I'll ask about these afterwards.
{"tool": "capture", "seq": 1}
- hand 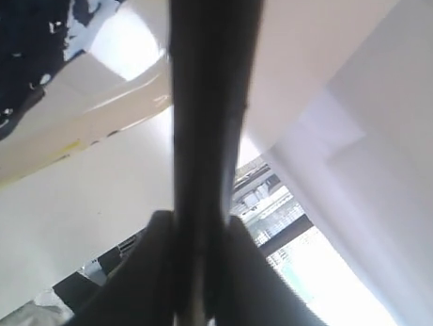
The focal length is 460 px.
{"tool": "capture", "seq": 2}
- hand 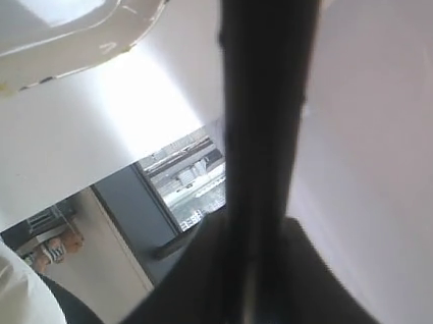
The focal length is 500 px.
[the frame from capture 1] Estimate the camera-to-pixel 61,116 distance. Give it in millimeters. 209 mm.
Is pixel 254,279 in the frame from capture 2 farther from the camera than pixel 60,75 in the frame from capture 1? No.
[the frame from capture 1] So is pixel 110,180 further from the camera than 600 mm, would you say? No.
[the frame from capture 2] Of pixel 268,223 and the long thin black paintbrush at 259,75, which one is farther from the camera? Pixel 268,223.
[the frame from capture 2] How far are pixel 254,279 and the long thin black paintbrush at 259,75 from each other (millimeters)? 50 mm.
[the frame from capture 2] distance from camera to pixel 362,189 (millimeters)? 618 mm.
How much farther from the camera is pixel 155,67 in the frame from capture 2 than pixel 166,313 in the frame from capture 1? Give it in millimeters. 241 mm.
